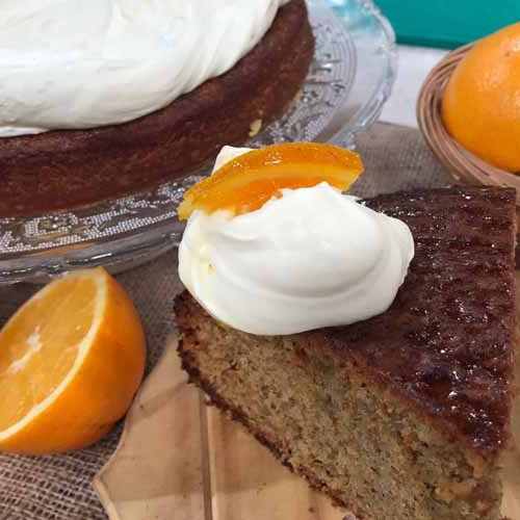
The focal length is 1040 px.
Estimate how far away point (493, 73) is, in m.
0.417
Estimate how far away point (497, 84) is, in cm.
41.4
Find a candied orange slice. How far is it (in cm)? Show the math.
Pixel: (270, 176)
Endpoints: (181, 203), (358, 155)
Apparent size = √((358 − 181)² + (203 − 155)²) = 183 px
True size ≈ 5.7 cm
Distance from the camera = focal length × true size ÷ apparent size = 1040 × 5.7 ÷ 183 = 32.4 cm
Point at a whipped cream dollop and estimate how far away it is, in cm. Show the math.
Pixel: (295, 262)
Endpoints: (179, 266), (412, 256)
Apparent size = √((412 − 179)² + (266 − 256)²) = 233 px
True size ≈ 7.1 cm
Distance from the camera = focal length × true size ÷ apparent size = 1040 × 7.1 ÷ 233 = 31.7 cm
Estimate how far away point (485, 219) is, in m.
0.359
